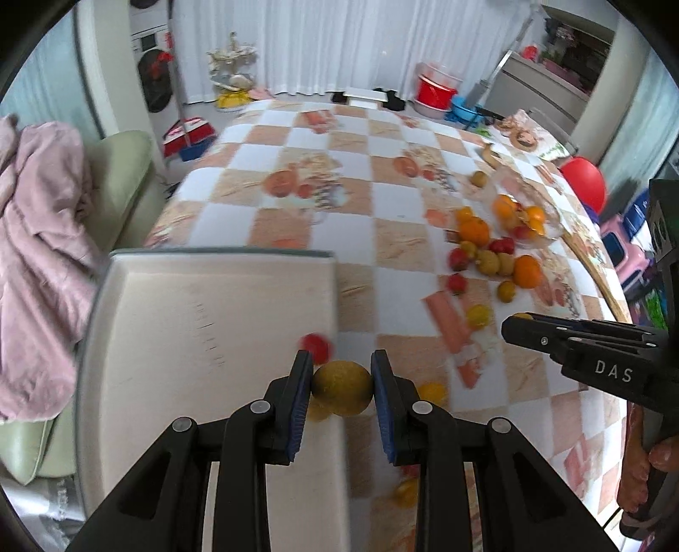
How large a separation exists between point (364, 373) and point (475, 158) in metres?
0.451

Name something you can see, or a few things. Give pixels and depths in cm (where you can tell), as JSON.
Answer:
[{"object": "yellow-green round fruit", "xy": [342, 387], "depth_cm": 10.3}, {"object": "pink blanket", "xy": [38, 238]}, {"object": "white tray", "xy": [191, 323], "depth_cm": 18.7}, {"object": "checkered table", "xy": [348, 170], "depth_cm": 31.3}, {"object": "small red fruit", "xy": [316, 346]}]

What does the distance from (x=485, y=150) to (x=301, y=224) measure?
0.375m

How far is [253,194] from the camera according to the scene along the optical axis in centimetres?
27.5

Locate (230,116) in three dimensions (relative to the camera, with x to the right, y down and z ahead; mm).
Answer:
(-824, -1283, 1489)

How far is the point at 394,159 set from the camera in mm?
339

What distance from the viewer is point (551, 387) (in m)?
0.194

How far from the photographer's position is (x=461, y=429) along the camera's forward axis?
6.7 centimetres

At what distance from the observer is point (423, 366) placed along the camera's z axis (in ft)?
0.654

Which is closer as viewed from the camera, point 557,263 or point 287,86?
point 557,263

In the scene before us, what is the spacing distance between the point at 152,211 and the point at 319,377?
2.561 feet

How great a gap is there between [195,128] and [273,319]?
1.402 metres

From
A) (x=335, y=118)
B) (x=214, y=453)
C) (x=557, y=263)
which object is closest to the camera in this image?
(x=214, y=453)

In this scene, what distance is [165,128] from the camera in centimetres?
124.0

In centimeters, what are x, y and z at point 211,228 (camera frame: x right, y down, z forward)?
(-13.4, -6.4, 24.2)

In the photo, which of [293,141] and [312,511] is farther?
[293,141]

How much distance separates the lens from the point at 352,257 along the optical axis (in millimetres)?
245

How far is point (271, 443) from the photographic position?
0.064 metres
